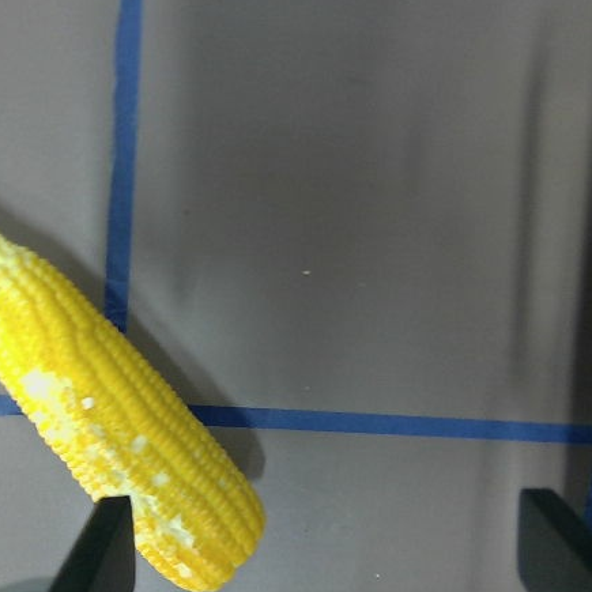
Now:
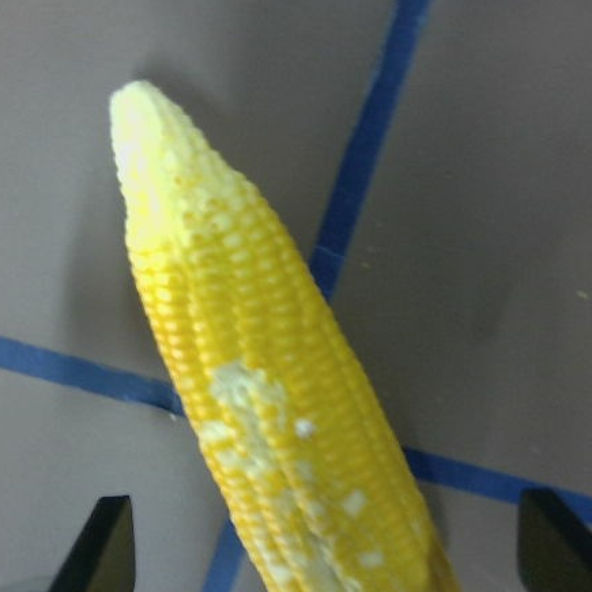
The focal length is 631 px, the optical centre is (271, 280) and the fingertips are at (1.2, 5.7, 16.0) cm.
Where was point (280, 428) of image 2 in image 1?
[73, 406]
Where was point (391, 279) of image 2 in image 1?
[166, 291]
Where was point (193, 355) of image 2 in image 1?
[7, 372]
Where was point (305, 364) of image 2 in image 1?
[84, 361]
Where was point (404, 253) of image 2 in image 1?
[170, 272]
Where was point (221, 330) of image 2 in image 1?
[17, 352]
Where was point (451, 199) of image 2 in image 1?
[191, 228]
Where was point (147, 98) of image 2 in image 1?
out of view
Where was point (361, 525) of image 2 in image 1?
[147, 458]
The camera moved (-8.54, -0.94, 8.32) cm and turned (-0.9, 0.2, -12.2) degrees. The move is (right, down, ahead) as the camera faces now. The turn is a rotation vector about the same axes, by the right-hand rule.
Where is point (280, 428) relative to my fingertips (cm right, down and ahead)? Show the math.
Same point in image 1: (73, 406)
Lens distortion: small
Corrected for the turn = (73, 406) rotated by (0.9, -0.2, 12.2) degrees = (50, 351)
Parallax in x = 50 − 280 = -230 px
Pixels from centre = 50 − 271 = -221 px
Depth = (focal length × move right − pixels from centre × move ahead) ÷ parallax = (631 × (-8.54) − (-221) × 8.32) ÷ (-230) = (-5388.74 − (-1838.72)) ÷ (-230) = -3550.02 ÷ (-230) = 15.4 cm
Right of the camera = (x − centre x) × depth ÷ focal length = (280 − 271) × 15.4 ÷ 631 = 0.2 cm
Down from the camera = (y − centre y) × depth ÷ focal length = (428 − 280) × 15.4 ÷ 631 = 3.6 cm
Offset = (right, down, depth) − fingertips = (0.2, 3.6, 15.4) − (1.2, 5.7, 16.0) = (-1.0, -2.1, -0.6) cm
If I closed now, would that point be between the fingertips? no
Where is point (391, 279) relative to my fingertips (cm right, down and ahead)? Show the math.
Same point in image 1: (166, 291)
Lens distortion: small
Corrected for the turn = (166, 291) rotated by (0.9, -0.2, 12.2) degrees = (165, 258)
Parallax in x = 165 − 391 = -226 px
Pixels from centre = 165 − 271 = -106 px
Depth = (focal length × move right − pixels from centre × move ahead) ÷ parallax = (631 × (-8.54) − (-106) × 8.32) ÷ (-226) = (-5388.74 − (-881.92)) ÷ (-226) = -4506.82 ÷ (-226) = 19.9 cm
Right of the camera = (x − centre x) × depth ÷ focal length = (391 − 271) × 19.9 ÷ 631 = 3.8 cm
Down from the camera = (y − centre y) × depth ÷ focal length = (279 − 280) × 19.9 ÷ 631 = 0.0 cm
Offset = (right, down, depth) − fingertips = (3.8, 0.0, 19.9) − (1.2, 5.7, 16.0) = (2.6, -5.7, 3.9) cm
If I closed now, would that point be between the fingertips? no
